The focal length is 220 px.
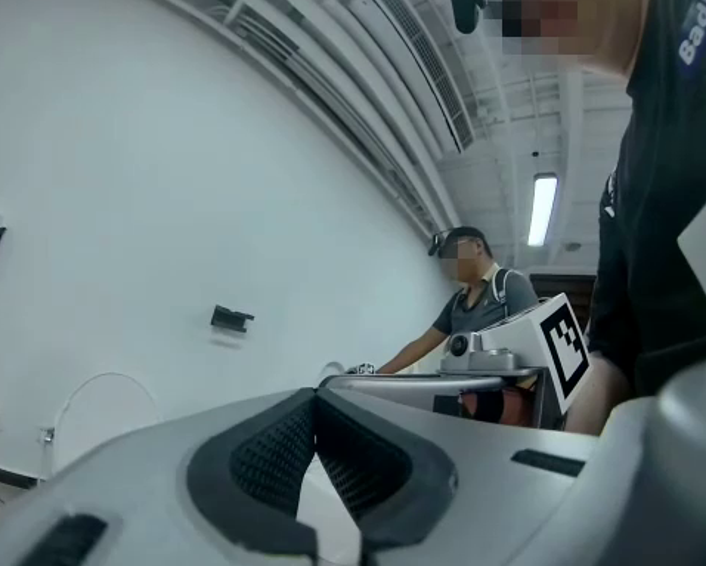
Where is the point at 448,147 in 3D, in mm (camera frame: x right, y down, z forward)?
(787, -1062, 1592)

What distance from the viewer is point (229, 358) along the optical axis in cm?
96.4

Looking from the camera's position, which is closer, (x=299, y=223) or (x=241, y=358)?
(x=241, y=358)

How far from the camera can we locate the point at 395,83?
1.134 meters

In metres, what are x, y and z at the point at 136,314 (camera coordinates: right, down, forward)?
(-0.848, 0.131, 0.632)

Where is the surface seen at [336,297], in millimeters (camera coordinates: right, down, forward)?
(-118, 105, 1569)

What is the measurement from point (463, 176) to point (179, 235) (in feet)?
8.196

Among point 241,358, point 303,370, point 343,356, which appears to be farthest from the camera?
point 343,356

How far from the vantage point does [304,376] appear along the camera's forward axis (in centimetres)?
135.2

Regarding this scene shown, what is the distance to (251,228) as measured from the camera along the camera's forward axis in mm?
1051

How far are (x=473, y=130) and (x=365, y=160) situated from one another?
0.881 m

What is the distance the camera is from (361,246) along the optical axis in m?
1.793

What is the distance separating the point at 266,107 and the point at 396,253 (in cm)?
170.4

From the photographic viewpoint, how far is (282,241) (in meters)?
1.207

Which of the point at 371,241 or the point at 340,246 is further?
the point at 371,241

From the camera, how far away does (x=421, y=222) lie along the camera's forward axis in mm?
2498

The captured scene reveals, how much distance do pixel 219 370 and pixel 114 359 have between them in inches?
18.82

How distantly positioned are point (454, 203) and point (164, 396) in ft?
10.241

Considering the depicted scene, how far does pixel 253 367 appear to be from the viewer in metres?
1.066

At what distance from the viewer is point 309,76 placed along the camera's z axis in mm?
1133

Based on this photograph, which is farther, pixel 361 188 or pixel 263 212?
pixel 361 188

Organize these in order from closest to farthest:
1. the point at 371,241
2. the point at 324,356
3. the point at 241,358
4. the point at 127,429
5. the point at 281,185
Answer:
the point at 127,429, the point at 241,358, the point at 281,185, the point at 324,356, the point at 371,241

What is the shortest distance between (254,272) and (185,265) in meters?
0.352
